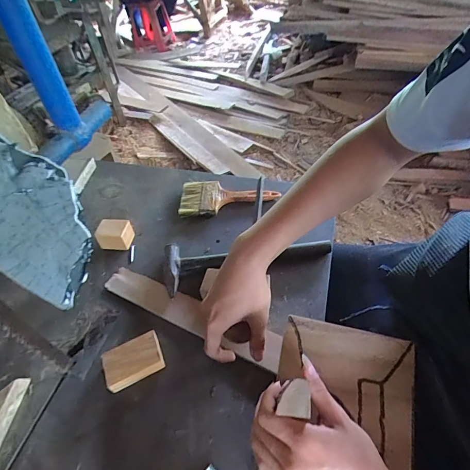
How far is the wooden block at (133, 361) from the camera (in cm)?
43.6
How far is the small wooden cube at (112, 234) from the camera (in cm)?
58.6
